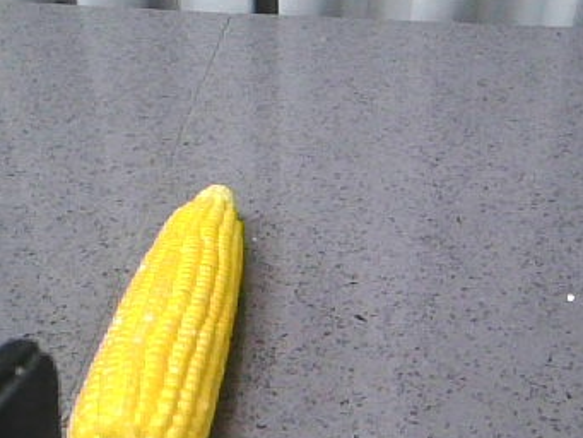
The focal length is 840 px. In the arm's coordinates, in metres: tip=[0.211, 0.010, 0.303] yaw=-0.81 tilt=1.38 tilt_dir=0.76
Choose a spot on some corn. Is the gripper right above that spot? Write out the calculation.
Corn: pixel (168, 339)
Going straight down, the gripper lands: below the picture
Error right in the picture ≈ -0.068 m
Error up in the picture ≈ 0.161 m
Picture right, in the arm's axes = (cos(yaw), sin(yaw)) = (cos(-0.81), sin(-0.81)) = (0.689, -0.724)
Picture up, in the arm's axes = (-sin(yaw), cos(yaw)) = (0.724, 0.689)
Move = error right · picture right + error up · picture up = -0.068 · (0.689, -0.724) + 0.161 · (0.724, 0.689) = (0.070, 0.160) m
Target = tip + move = (0.211, 0.010) + (0.070, 0.160) = (0.281, 0.170) m
Length of the move = √(0.070² + 0.160²) = 0.175 m
Lined up (within 0.02 m)? 0.175 ≥ 0.02, so no
